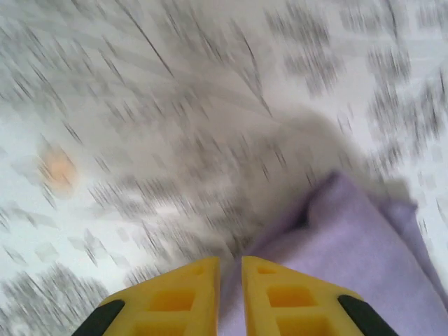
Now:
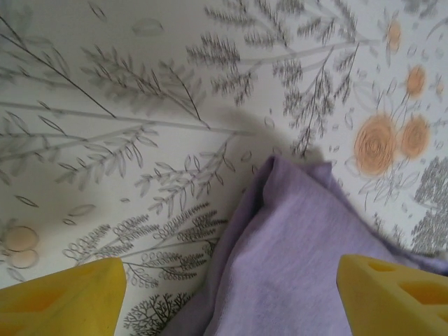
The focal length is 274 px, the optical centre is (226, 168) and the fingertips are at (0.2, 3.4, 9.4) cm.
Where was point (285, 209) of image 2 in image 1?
[331, 237]
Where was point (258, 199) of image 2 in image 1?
[303, 214]
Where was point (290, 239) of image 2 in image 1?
[328, 276]
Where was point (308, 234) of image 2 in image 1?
[354, 278]
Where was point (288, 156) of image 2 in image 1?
[359, 175]
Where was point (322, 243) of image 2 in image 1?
[370, 297]
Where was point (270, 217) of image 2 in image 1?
[308, 239]
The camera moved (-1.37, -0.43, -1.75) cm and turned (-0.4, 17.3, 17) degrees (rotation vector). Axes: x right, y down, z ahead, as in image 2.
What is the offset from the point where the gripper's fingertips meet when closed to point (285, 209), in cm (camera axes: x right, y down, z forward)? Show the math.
Match in image 1: (331, 237)
Lens distortion: small
Without the rotation = (331, 237) rotated by (0.4, -17.3, -17) degrees = (258, 211)
Parallax in x = 258 − 285 = -27 px
Pixels from centre = 258 − 226 = 32 px
Depth = (focal length × move right − pixels from centre × move ahead) ÷ parallax = (274 × (-1.37) − 32 × (-1.75)) ÷ (-27) = (-375.38 − (-56)) ÷ (-27) = -319.38 ÷ (-27) = 11.8 cm
Right of the camera = (x − centre x) × depth ÷ focal length = (285 − 226) × 11.8 ÷ 274 = 2.5 cm
Down from the camera = (y − centre y) × depth ÷ focal length = (209 − 168) × 11.8 ÷ 274 = 1.8 cm
Offset = (right, down, depth) − fingertips = (2.5, 1.8, 11.8) − (0.2, 3.4, 9.4) = (2.3, -1.6, 2.4) cm
Between the fingers? no
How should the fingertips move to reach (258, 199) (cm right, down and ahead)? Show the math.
Match in image 1: (303, 214)
Lens distortion: small
Without the rotation = (303, 214) rotated by (0.4, -17.3, -17) degrees = (229, 199)
Parallax in x = 229 − 258 = -29 px
Pixels from centre = 229 − 226 = 3 px
Depth = (focal length × move right − pixels from centre × move ahead) ÷ parallax = (274 × (-1.37) − 3 × (-1.75)) ÷ (-29) = (-375.38 − (-5.25)) ÷ (-29) = -370.13 ÷ (-29) = 12.8 cm
Right of the camera = (x − centre x) × depth ÷ focal length = (258 − 226) × 12.8 ÷ 274 = 1.5 cm
Down from the camera = (y − centre y) × depth ÷ focal length = (199 − 168) × 12.8 ÷ 274 = 1.4 cm
Offset = (right, down, depth) − fingertips = (1.5, 1.4, 12.8) − (0.2, 3.4, 9.4) = (1.3, -2.0, 3.4) cm
Between the fingers? no
